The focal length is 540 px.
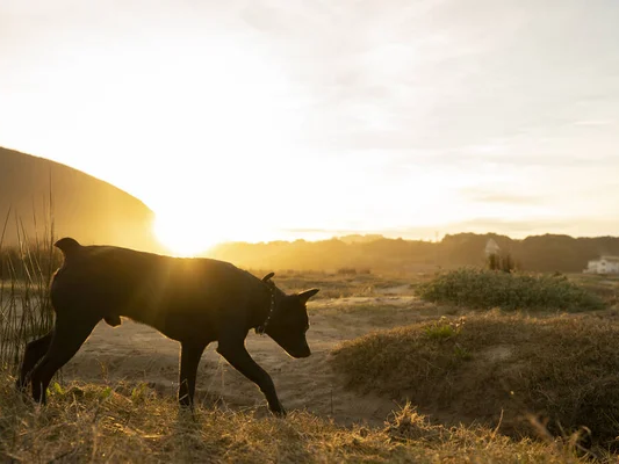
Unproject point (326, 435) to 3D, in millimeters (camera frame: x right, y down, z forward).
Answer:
(141, 1642, 4310)

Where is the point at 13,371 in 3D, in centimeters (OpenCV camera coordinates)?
(-323, 153, 593)

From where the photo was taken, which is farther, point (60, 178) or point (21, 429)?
point (60, 178)

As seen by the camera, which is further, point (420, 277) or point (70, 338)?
point (420, 277)

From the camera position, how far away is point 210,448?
3.79 metres

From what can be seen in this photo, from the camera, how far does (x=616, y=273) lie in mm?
48401

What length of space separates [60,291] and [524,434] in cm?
498

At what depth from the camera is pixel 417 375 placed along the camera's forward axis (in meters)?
7.47

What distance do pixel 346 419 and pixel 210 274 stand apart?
2828 millimetres

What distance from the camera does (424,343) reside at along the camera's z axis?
808 centimetres

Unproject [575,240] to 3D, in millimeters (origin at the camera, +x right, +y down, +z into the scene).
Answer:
(32002, 1061, 63652)

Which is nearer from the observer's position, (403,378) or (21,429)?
(21,429)

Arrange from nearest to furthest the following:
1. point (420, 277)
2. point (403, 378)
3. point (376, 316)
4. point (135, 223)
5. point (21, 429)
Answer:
point (21, 429)
point (403, 378)
point (376, 316)
point (135, 223)
point (420, 277)

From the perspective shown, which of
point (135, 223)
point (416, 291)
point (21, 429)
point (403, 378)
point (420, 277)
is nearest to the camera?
point (21, 429)

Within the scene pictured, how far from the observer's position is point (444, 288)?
16.9 m

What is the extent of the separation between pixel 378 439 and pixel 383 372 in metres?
3.74

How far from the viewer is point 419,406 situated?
23.0 feet

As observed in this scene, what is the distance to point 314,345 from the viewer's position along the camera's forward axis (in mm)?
10329

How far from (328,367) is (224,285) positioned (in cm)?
382

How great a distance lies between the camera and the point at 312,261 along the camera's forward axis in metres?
78.7

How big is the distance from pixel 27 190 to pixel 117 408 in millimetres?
17539

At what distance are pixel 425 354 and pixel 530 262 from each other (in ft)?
170

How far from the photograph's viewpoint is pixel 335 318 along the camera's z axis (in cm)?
1421
